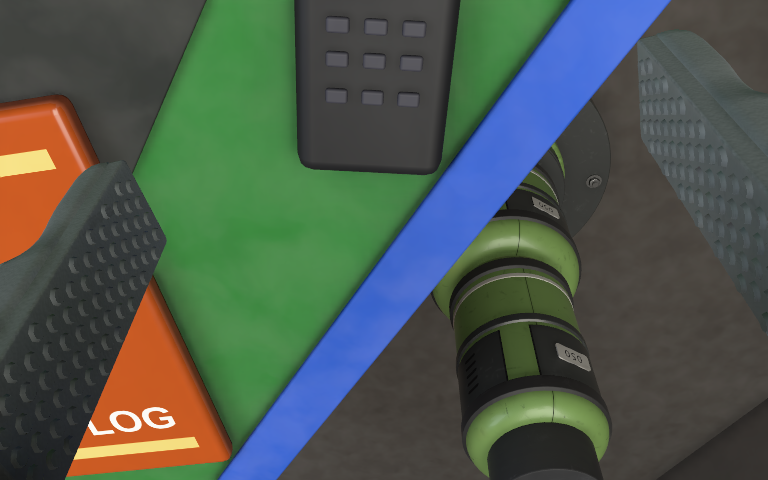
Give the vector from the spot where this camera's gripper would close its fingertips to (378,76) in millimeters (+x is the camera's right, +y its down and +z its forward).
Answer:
(-2, -53, 162)

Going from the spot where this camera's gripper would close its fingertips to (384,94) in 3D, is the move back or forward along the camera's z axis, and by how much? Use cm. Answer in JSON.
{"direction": "forward", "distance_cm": 16.7}

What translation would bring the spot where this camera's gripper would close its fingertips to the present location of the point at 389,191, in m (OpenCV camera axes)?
(0.004, -0.006, 0.216)

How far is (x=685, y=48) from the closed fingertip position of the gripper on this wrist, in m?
0.06

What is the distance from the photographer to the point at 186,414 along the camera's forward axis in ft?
1.46

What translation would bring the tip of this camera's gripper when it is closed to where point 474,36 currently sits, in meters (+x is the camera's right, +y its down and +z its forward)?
(0.041, -0.072, 0.167)

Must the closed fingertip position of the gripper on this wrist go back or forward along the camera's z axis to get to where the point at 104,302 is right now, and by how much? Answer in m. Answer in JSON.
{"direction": "back", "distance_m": 0.018}

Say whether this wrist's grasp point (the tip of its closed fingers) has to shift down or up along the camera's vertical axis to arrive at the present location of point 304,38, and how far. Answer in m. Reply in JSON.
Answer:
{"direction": "up", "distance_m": 0.067}

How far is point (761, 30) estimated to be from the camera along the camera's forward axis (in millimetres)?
1070

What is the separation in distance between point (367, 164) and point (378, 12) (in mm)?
73

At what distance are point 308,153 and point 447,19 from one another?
0.09 m

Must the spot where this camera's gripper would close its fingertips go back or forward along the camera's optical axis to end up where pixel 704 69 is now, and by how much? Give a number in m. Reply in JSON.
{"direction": "back", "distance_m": 0.031}

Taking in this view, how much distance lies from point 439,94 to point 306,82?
0.195 ft

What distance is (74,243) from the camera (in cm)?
12.2

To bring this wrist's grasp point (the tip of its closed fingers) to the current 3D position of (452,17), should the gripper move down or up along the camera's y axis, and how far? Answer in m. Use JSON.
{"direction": "up", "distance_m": 0.074}

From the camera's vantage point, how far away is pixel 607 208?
126.8 cm

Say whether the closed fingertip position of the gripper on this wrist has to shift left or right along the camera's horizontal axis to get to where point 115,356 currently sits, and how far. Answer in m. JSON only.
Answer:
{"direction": "left", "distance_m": 0.048}

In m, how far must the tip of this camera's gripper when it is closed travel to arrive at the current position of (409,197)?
0.22

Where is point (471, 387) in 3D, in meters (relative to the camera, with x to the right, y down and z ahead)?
(0.095, 0.161, 0.762)

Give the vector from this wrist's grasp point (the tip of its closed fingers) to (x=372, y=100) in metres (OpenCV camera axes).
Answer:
(-0.004, -0.043, 0.165)
